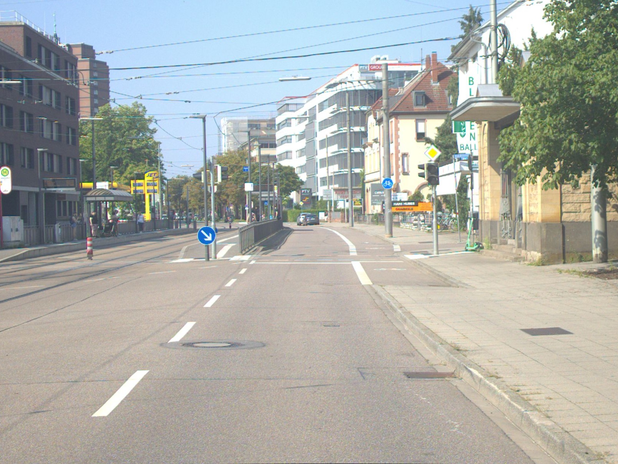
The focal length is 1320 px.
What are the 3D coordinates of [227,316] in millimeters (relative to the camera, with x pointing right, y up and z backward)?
(-1241, -1280, -20170)

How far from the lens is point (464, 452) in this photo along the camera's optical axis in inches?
347

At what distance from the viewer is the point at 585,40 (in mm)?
27948

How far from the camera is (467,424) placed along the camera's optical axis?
32.7 ft

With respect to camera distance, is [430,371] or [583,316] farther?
[583,316]

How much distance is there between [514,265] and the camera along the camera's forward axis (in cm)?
3409

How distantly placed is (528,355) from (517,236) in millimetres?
26719

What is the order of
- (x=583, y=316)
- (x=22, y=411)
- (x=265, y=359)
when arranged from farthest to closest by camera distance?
(x=583, y=316), (x=265, y=359), (x=22, y=411)

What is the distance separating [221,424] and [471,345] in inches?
211

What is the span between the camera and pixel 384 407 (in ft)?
36.0

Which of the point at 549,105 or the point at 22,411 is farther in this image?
the point at 549,105

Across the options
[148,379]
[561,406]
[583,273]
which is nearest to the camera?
[561,406]

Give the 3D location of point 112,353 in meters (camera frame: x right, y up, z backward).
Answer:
(-2.24, -1.37, -15.14)

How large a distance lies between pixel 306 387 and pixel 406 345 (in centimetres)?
412

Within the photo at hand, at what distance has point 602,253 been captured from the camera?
107 ft

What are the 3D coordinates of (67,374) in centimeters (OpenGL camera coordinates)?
(-237, -138, -1305)

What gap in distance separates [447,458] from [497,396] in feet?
8.71

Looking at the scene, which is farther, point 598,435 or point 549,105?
point 549,105

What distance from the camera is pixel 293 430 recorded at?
965 centimetres

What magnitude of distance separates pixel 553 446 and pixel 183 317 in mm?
12027

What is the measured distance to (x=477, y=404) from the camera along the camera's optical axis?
11.0 meters

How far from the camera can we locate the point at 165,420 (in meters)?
10.1

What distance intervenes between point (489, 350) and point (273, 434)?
5.32 metres
